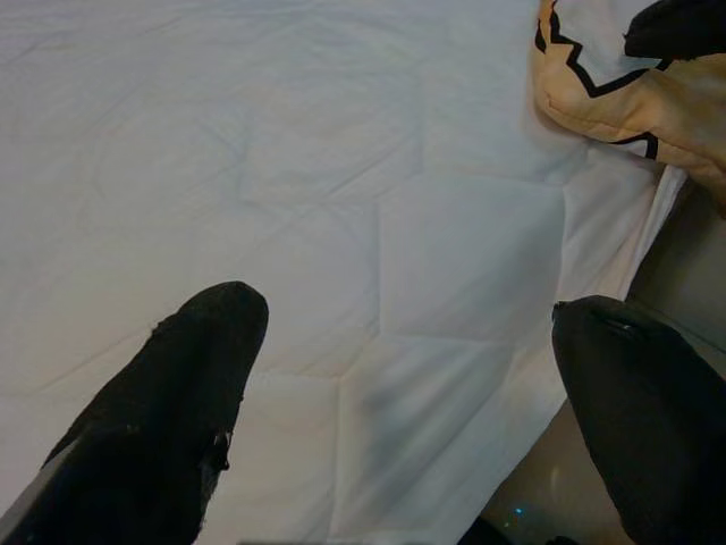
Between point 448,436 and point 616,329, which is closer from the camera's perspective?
point 616,329

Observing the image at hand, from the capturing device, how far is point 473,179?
0.294m

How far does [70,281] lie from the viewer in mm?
300

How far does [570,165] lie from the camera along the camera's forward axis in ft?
1.003

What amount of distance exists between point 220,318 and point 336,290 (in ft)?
0.621

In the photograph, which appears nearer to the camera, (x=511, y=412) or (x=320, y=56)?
(x=511, y=412)

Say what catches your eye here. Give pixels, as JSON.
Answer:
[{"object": "floor", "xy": [566, 476]}]

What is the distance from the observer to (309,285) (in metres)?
0.274

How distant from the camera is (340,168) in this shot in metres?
0.305

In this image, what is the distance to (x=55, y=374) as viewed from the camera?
0.898 feet

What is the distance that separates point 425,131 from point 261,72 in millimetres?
142

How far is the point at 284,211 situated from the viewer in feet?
0.974

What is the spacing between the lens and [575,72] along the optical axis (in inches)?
11.24

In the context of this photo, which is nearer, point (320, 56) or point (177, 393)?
point (177, 393)

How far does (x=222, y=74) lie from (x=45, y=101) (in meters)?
0.157

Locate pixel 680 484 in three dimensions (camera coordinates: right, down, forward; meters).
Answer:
(0.043, 0.028, 0.063)

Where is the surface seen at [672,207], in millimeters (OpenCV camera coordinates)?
(215, -50, 323)

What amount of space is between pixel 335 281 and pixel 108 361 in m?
0.141
